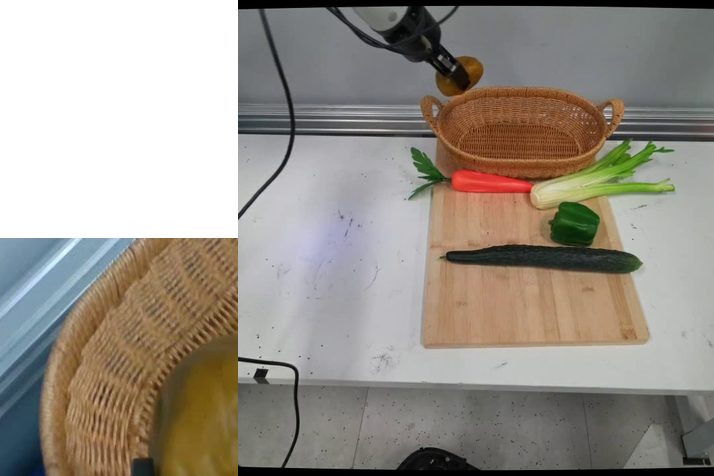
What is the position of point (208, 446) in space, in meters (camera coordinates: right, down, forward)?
(0.023, 0.023, 0.150)

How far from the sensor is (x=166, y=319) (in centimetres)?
39.7

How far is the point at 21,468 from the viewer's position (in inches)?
16.32

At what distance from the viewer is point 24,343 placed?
1.390 feet

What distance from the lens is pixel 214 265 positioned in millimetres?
411

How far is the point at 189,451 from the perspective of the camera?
0.151 meters

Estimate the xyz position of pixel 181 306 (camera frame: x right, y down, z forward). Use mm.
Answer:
(43, -35, 401)

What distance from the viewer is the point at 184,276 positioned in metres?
0.404

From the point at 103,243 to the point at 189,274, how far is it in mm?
83

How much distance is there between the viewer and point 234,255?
0.415 m

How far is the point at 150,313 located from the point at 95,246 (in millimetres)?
89

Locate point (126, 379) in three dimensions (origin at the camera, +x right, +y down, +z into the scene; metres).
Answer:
(0.005, 0.015, 0.383)

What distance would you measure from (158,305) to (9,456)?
5.95 inches

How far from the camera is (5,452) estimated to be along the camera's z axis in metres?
0.420

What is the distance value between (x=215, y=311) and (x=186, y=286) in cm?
2.6

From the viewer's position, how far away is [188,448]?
151 mm
